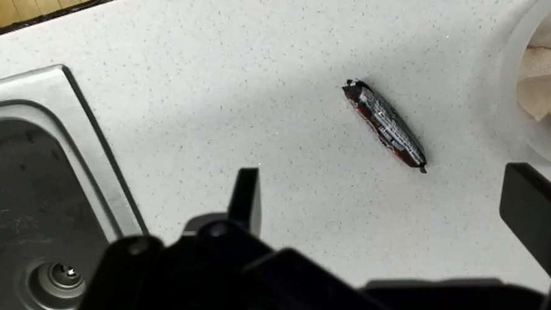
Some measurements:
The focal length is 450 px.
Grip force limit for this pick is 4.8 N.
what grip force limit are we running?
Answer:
4.8 N
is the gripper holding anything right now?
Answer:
No, it's empty.
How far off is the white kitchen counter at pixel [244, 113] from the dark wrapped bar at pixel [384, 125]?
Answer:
around 154 mm
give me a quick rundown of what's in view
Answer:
A pale speckled countertop seen from above, with a small dark wrapped item lying on it. A metal sink is at the left and part of a whitish round container shows at the right edge. Black gripper parts cover much of the bottom of the frame.
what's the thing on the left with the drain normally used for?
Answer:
It's a sink, normally used for washing things and draining water away.
